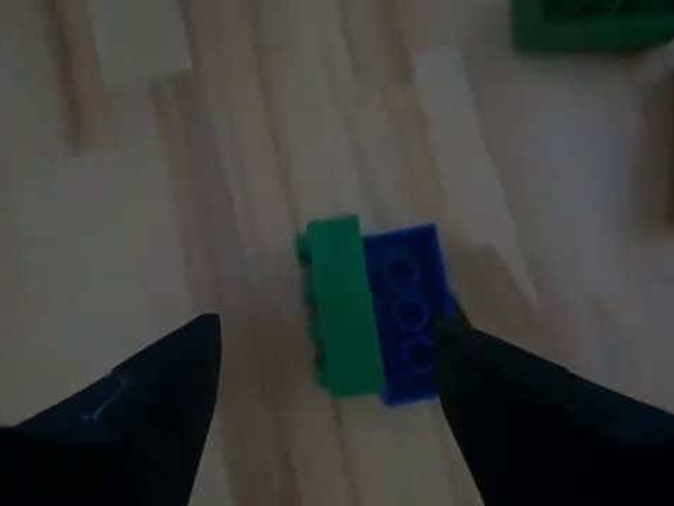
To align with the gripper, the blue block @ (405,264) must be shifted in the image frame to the left.
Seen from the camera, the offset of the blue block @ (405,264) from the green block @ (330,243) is 1.1 inches to the right, 0.3 inches down and 0.1 inches forward.
